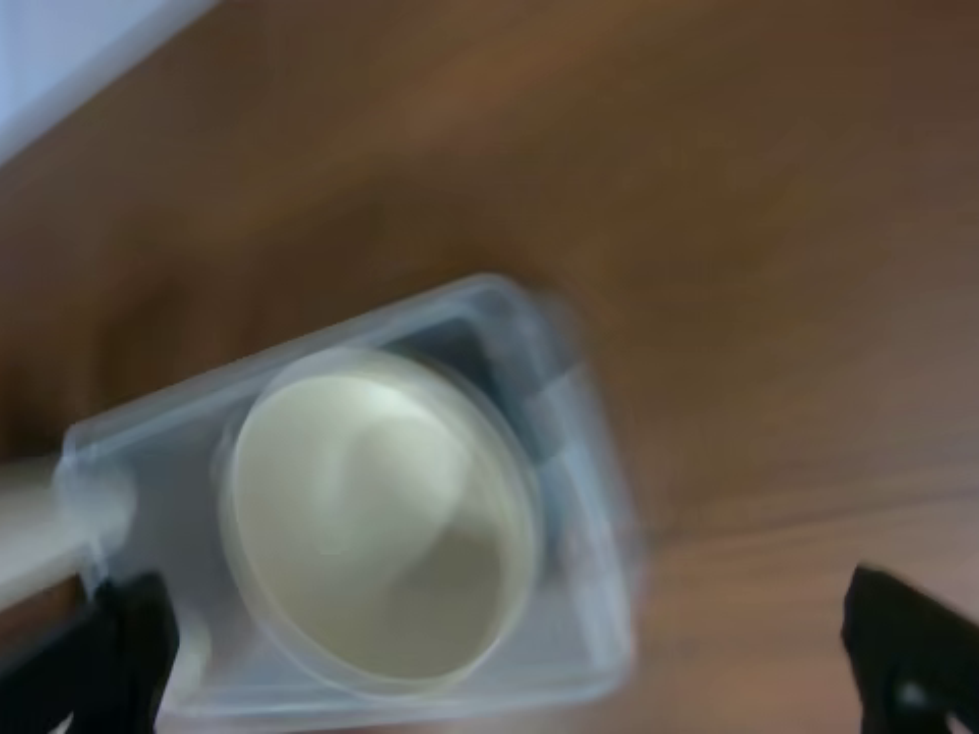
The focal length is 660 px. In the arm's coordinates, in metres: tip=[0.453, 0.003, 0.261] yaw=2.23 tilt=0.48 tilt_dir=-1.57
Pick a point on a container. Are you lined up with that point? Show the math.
Container: at (474, 329)
Spot straight below the gripper: (698, 363)
Offset right in the image ~ -0.126 m
Offset up in the image ~ 0.013 m
Image right, in the arm's axes = (cos(yaw), sin(yaw)) = (cos(2.23), sin(2.23)) = (-0.612, 0.790)
Image up, in the arm's axes = (-sin(yaw), cos(yaw)) = (-0.790, -0.612)
Move = offset right * image right + offset up * image up = -0.126 * (-0.612, 0.790) + 0.013 * (-0.790, -0.612) = (0.067, -0.107) m
Target = tip + move = (0.453, 0.003) + (0.067, -0.107) = (0.520, -0.104) m
Length of the move = sqrt(0.067**2 + (-0.107)**2) = 0.126 m
Lined up (within 0.02 m)? 0.126 >= 0.02, so no
